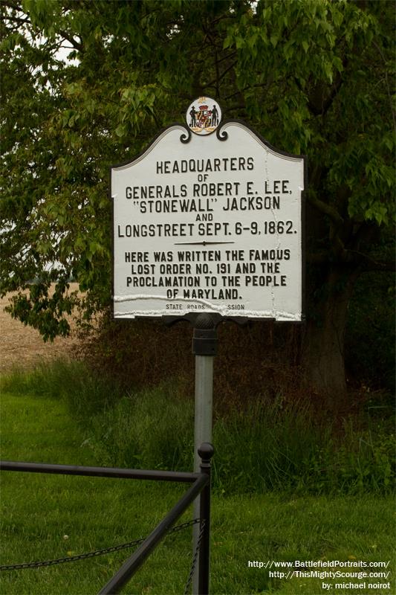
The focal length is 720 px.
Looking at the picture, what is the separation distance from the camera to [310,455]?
6805 mm

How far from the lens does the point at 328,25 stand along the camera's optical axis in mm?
5383

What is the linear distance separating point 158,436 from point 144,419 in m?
0.58

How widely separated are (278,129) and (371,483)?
11.0 ft

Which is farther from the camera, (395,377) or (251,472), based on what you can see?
(395,377)

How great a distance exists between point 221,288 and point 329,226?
18.0 feet

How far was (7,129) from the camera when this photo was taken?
29.8 ft

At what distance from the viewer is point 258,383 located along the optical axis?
8.41 metres

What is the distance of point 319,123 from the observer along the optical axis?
25.9 feet

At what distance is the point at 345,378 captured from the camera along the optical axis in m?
10.3

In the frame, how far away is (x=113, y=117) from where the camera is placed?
6441mm

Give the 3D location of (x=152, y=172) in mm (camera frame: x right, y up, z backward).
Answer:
(-298, 824, -4711)

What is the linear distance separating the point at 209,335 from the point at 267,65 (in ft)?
8.63

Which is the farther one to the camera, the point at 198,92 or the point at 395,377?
the point at 395,377

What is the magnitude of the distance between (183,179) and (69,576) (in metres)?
2.80

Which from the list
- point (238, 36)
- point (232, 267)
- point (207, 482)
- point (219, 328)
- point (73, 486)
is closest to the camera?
point (207, 482)

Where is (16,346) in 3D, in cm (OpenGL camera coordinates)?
(-420, -113, -1661)

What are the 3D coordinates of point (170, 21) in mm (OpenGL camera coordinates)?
(-259, 2596, -6734)

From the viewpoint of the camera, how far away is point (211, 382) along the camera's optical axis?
461 cm

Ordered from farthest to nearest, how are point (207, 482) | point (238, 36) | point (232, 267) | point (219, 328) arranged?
point (219, 328) → point (238, 36) → point (232, 267) → point (207, 482)

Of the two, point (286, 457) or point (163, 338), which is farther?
point (163, 338)

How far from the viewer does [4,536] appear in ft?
18.5

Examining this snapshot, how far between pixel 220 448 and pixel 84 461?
1.78 m
